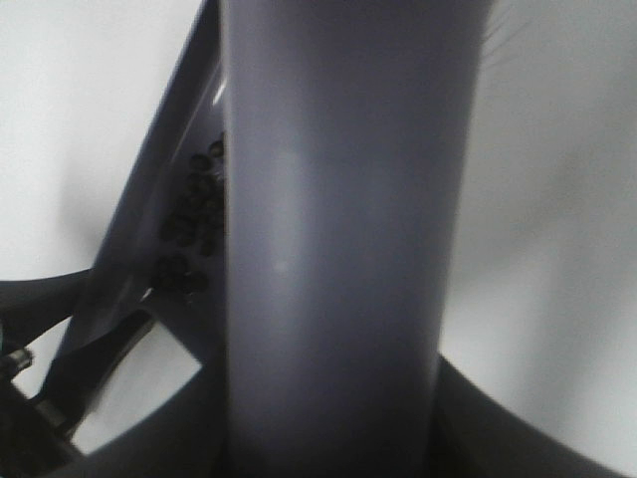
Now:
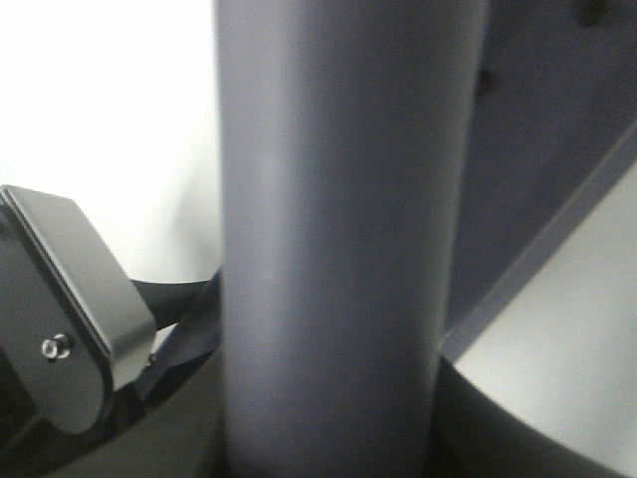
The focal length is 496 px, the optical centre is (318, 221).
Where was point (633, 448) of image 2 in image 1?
[508, 344]
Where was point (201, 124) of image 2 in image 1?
[67, 114]
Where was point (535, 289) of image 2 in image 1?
hidden
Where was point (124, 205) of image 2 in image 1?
[15, 212]
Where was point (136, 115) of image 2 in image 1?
[4, 117]
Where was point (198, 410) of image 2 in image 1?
on the gripper
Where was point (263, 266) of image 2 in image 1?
moved
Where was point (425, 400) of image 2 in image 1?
on the gripper
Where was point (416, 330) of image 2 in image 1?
on the gripper
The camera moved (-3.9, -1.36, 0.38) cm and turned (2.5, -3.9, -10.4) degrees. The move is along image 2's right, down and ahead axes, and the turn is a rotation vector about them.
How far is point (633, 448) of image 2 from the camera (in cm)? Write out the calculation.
Match in image 1: (508, 344)
Lens distortion: small
Corrected for the turn = (508, 344) rotated by (-2.5, 3.9, 10.4) degrees = (522, 408)
Disparity in x = 522 - 633 = -111 px
Pixels from centre = 522 - 318 = 204 px
Depth = (focal length * move right - pixels from centre * move ahead) / disparity = (496 * (-3.9) - 204 * 0.38) / (-111) = (-1934.4 - 77.52) / (-111) = -2011.92 / (-111) = 18.1 cm
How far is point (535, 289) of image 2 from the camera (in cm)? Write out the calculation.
Match in image 1: hidden, so can't triangulate
Depth by eye ~ 19.4 cm
